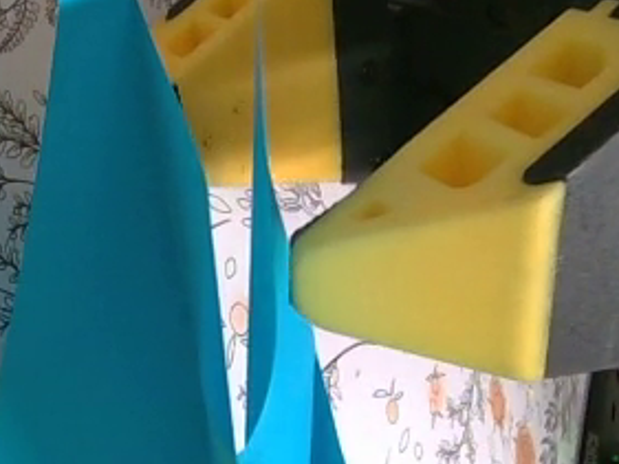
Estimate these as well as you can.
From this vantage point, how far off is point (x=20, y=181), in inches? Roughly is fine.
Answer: Estimated at 7 in.
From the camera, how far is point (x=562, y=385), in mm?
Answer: 477 mm, roughly.
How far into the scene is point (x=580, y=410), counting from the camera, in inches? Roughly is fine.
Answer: I'd say 20 in.
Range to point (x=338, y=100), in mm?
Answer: Maybe 199 mm.
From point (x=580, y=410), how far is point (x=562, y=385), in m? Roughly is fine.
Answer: Best guess: 0.03 m.
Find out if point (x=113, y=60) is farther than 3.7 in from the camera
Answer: Yes
